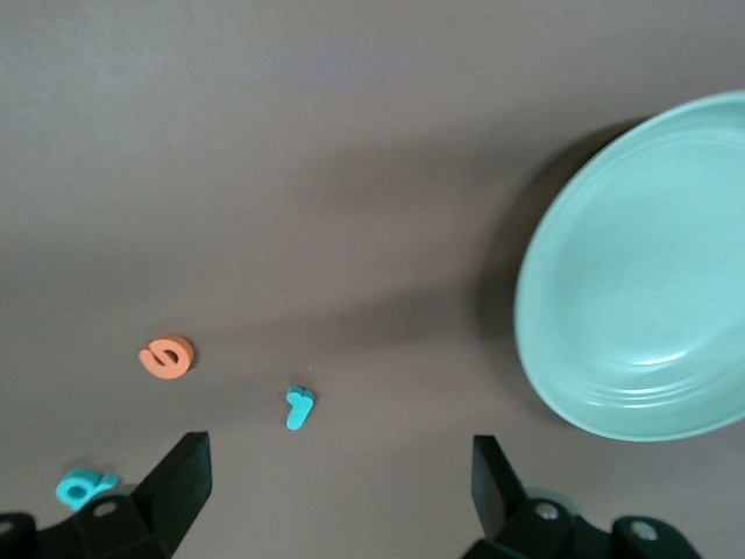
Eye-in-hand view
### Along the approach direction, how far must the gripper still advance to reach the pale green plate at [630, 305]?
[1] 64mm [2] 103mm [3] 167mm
2

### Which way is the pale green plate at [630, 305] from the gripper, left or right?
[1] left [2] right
2

